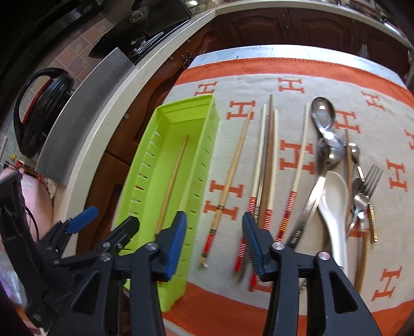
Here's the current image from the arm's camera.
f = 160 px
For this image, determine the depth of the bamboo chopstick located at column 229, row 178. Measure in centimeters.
~20.7 centimeters

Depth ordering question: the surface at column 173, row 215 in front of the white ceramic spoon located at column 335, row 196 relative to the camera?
nope

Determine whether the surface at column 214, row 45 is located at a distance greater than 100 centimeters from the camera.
nope

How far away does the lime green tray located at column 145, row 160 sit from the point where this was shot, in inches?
~9.7 inches

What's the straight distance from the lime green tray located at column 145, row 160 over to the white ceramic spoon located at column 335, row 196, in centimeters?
~27.9 centimeters

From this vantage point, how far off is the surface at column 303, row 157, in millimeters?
~180 millimeters

